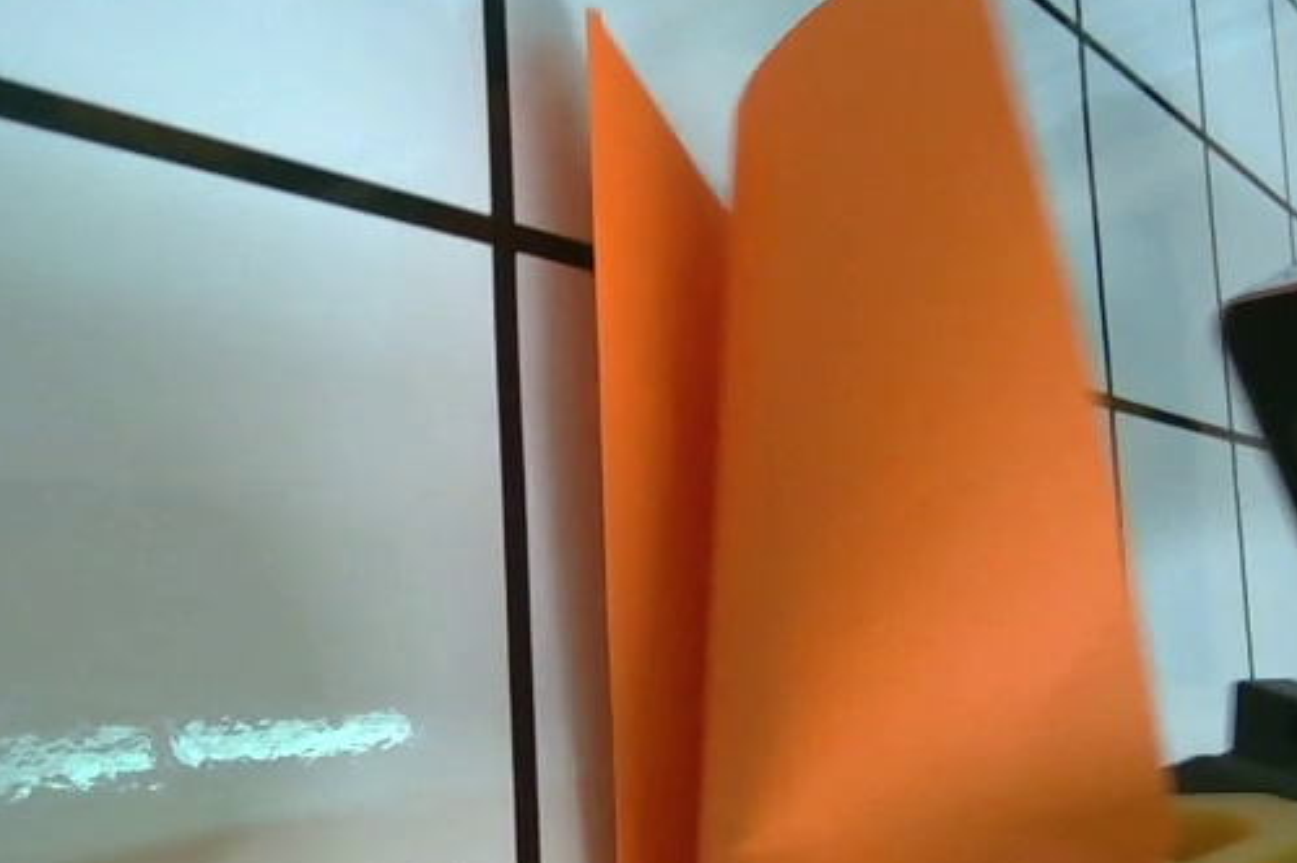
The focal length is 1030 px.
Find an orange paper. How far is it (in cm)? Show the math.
Location: (898, 718)
Edge pixels: (610, 554), (1117, 539)
Apparent size = sqrt((1117 - 610)^2 + (554 - 539)^2) = 507 px
Real size: about 6.0 cm
Depth = focal length * real size / apparent size = 1030 * 6.0 / 507 = 12.2 cm
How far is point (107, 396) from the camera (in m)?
0.099
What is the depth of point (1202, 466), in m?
0.311
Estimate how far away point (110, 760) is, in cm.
9.7
